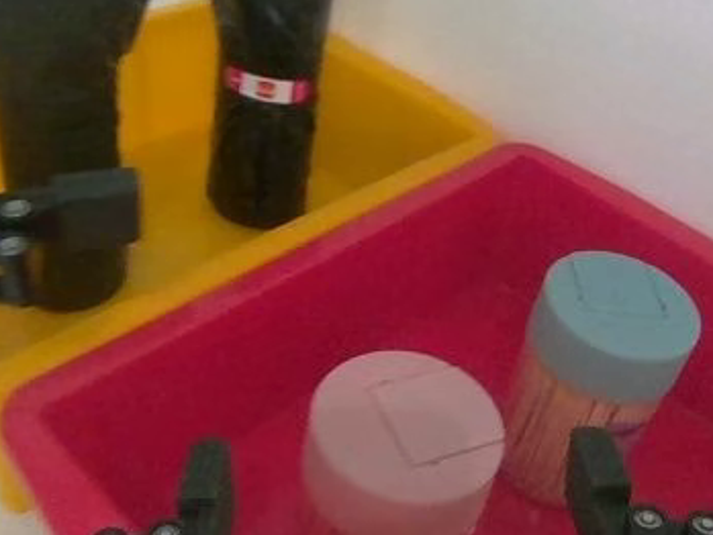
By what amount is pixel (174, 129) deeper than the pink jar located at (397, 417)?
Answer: Approx. 217 mm.
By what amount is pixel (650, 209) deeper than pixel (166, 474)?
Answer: Approx. 53 mm.
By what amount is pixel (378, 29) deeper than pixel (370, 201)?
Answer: Approx. 91 mm.
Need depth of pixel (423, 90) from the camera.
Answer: Approx. 366 mm.
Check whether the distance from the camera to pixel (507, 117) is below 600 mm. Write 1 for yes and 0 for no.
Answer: 1
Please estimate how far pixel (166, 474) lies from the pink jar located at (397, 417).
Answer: Approx. 99 mm.
